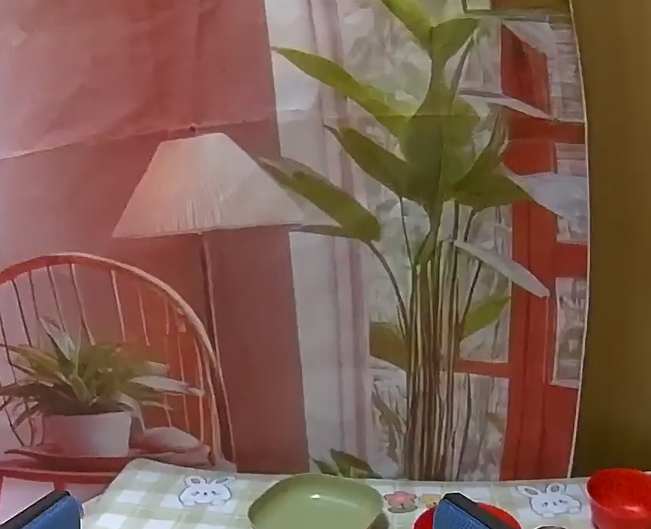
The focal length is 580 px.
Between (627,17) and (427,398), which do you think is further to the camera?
(427,398)

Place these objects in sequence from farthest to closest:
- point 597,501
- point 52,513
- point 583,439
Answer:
point 583,439 > point 597,501 > point 52,513

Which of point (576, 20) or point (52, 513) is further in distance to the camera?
point (576, 20)

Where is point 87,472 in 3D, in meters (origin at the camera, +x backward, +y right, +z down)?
(-0.788, -0.363, 0.314)

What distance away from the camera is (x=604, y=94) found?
596 millimetres

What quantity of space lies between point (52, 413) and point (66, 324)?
15.3 cm

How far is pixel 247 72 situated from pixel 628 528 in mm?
639

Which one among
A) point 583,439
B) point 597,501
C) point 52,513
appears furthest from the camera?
point 583,439

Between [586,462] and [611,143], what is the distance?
404 mm

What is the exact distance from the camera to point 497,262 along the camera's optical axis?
0.652m

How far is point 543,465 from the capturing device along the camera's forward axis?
26.69 inches

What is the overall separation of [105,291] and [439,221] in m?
0.424

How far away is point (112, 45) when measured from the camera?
629mm

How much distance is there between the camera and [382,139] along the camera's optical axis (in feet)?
2.120

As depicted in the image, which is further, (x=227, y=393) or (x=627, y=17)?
(x=227, y=393)

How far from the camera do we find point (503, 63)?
0.619 meters

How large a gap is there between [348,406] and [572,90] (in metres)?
0.484

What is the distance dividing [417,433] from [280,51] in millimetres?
497

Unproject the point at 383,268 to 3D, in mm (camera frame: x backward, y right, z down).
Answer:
(-675, 68, 4)

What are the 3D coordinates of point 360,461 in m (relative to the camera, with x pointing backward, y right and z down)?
(-0.741, 0.050, 0.261)

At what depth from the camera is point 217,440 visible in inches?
30.03

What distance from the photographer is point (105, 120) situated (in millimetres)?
648

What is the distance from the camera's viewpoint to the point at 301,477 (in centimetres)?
65.9
